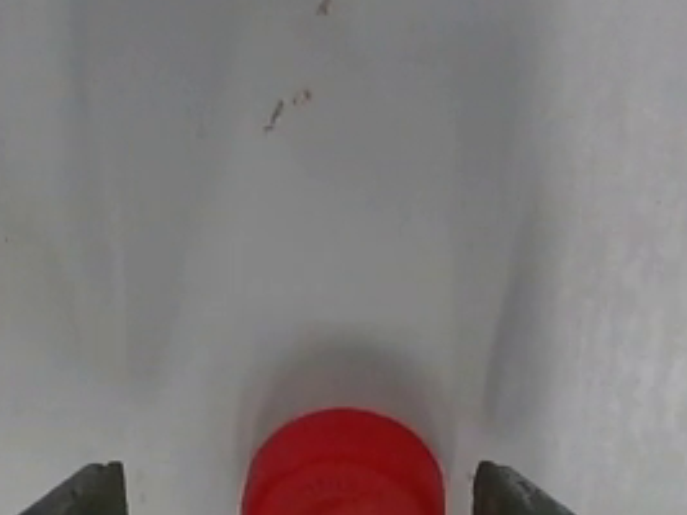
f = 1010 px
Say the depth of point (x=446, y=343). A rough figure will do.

6 inches

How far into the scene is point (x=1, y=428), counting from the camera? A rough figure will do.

6 inches

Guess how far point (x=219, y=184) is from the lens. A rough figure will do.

6 inches

